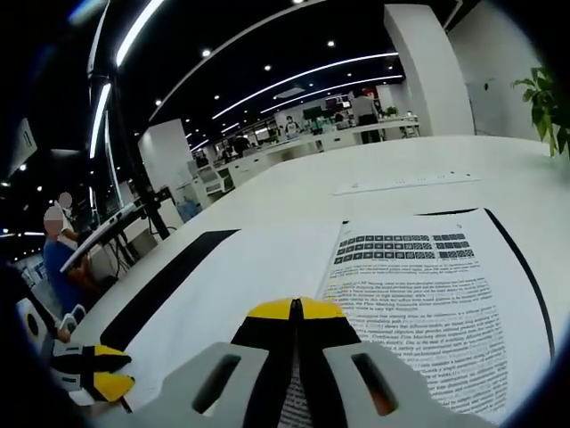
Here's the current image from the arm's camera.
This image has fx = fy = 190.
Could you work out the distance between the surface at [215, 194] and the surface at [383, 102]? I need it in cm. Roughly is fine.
~586 cm
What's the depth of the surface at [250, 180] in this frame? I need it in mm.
~777 mm
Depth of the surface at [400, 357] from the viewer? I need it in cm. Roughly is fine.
~7 cm
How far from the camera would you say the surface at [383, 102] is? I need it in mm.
~4864 mm
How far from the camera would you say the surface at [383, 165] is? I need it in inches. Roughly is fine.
~16 in
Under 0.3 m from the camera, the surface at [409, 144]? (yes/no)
no
